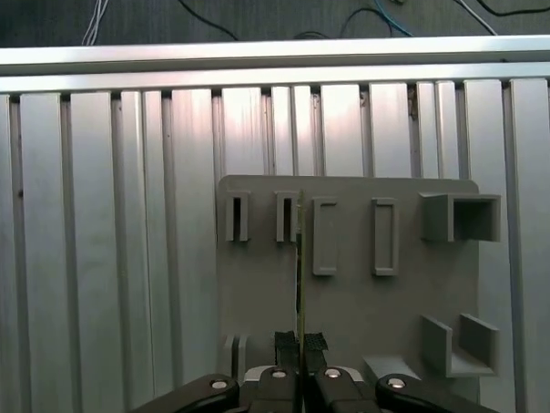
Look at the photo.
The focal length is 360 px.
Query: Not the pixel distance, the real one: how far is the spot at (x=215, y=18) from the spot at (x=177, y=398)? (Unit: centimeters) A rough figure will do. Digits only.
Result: 122
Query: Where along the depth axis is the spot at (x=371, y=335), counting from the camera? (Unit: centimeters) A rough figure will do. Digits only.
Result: 28
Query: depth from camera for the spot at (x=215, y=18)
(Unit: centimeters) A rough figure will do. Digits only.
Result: 112
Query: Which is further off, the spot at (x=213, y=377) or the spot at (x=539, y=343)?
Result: spot at (x=539, y=343)
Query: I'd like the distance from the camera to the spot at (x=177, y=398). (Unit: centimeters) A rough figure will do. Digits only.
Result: 10
